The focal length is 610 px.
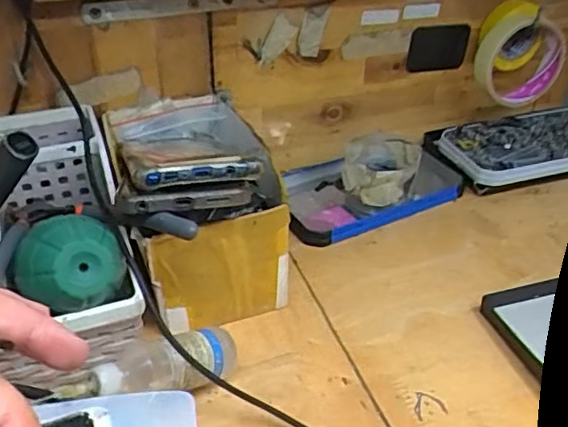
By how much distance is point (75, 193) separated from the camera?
450mm

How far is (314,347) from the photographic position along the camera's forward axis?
416 mm

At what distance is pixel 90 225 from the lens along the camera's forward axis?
0.353 m

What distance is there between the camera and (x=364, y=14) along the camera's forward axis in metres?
0.502

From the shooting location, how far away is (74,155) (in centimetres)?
43.2

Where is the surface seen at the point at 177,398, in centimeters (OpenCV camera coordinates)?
(-3.9, 6.9, 22.6)

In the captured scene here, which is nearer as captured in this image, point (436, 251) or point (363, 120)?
point (436, 251)

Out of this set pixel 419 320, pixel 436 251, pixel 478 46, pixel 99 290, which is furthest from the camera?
pixel 478 46

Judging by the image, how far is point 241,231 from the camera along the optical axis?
15.25 inches

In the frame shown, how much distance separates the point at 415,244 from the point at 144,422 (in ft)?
1.074

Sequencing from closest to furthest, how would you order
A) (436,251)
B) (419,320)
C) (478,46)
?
(419,320) → (436,251) → (478,46)

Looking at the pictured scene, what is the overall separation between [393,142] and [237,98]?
144mm

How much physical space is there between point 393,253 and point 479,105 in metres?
0.191

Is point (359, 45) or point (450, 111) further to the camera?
point (450, 111)

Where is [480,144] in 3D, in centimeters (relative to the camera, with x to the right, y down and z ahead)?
(18.0, -6.3, 55.6)

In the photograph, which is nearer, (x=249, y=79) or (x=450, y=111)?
(x=249, y=79)

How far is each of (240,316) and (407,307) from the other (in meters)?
0.122

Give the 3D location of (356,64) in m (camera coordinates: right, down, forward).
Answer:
(0.064, -0.132, 0.539)

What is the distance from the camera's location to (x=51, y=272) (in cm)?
32.1

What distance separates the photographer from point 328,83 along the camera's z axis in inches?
21.52

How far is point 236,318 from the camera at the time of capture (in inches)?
17.02

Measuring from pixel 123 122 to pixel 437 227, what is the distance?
0.905 feet

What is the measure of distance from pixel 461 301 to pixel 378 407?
11.3 cm
